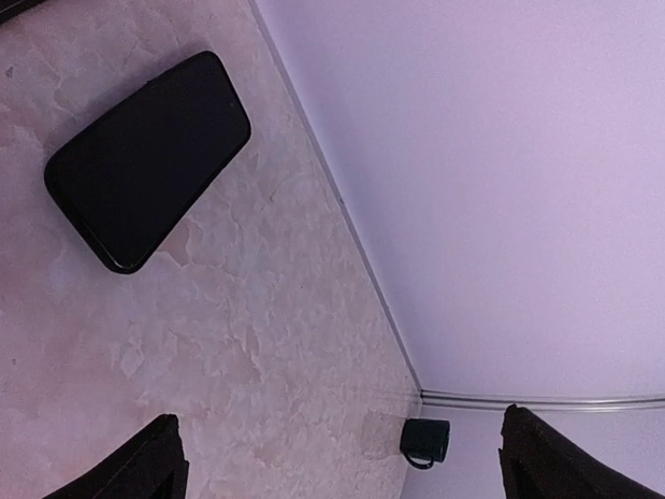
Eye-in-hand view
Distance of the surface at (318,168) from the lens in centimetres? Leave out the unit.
39.0
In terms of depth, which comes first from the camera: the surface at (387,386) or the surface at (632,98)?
surface at (632,98)
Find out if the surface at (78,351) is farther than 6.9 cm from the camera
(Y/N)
Y
